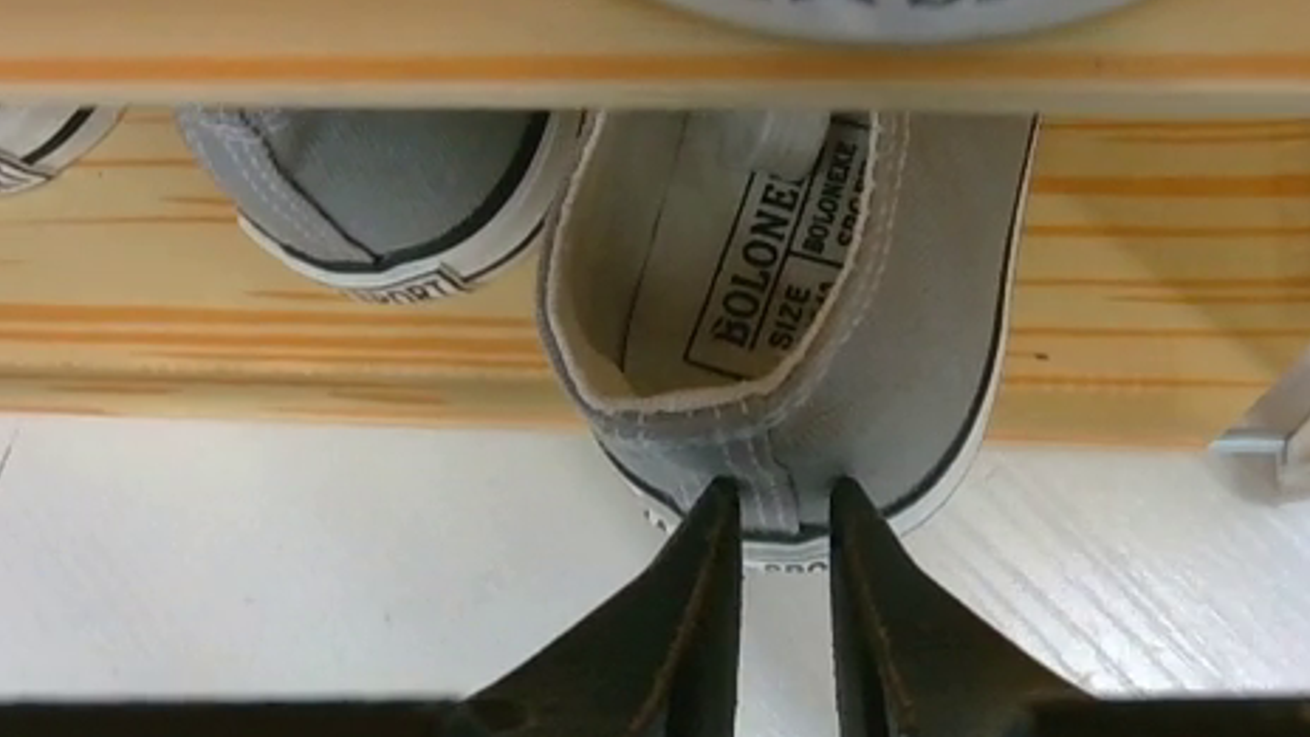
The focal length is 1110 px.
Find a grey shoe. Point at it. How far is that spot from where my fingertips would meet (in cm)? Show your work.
Where the fingertips would meet: pixel (782, 507), depth ≈ 14.9 cm
Grey shoe: pixel (704, 300), depth ≈ 15.1 cm
Ahead = object depth − fingertip depth = 15.1 − 14.9 = 0.2 cm
Right of the fingertips ≈ -1.1 cm
Down from the fingertips ≈ -2.8 cm
Distance = √(ahead² + right² + down²) = √(0.2² + (-1.1)² + (-2.8)²) = 3.0 cm
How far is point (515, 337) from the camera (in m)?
0.210
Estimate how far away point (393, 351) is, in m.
0.212
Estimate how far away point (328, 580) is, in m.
0.219
